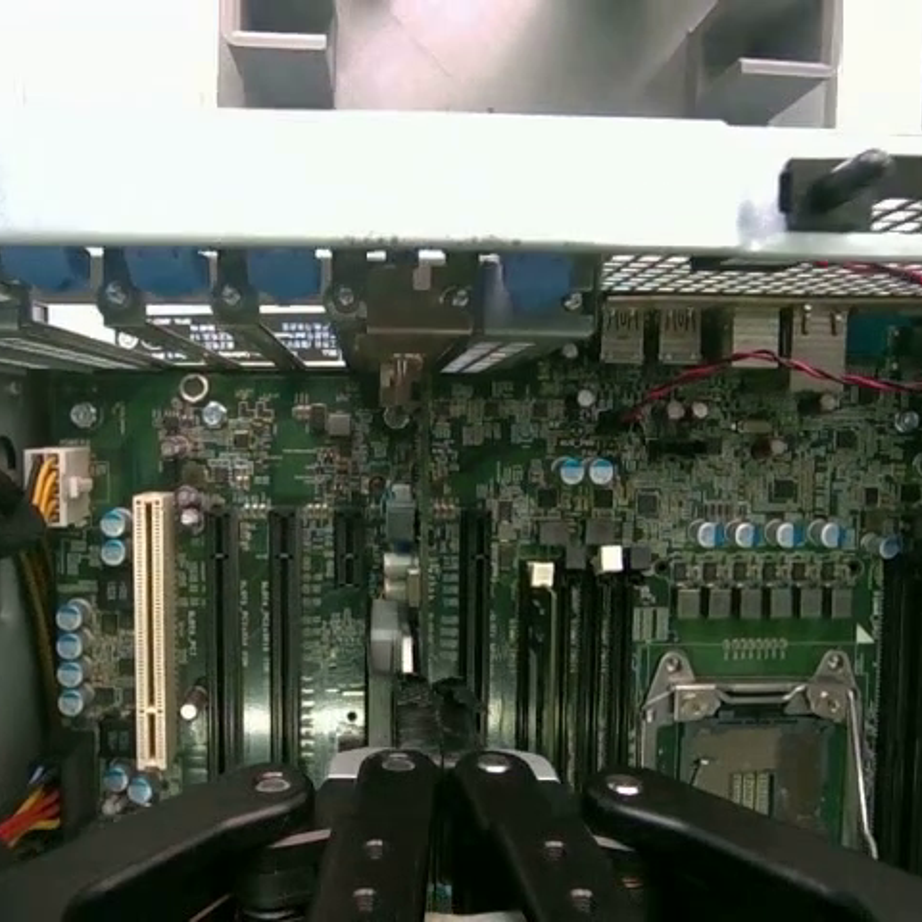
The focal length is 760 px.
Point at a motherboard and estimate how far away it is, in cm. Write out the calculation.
Location: (648, 586)
Edges: (58, 559), (886, 599)
Size in pixels = √((886 − 58)² + (599 − 559)²) = 829 px
Real size ≈ 27.5 cm
Depth = focal length × real size ÷ size in pixels = 760 × 27.5 ÷ 829 = 25.2 cm
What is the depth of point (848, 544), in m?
0.251
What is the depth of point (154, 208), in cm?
9.3
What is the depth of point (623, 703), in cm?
25.0
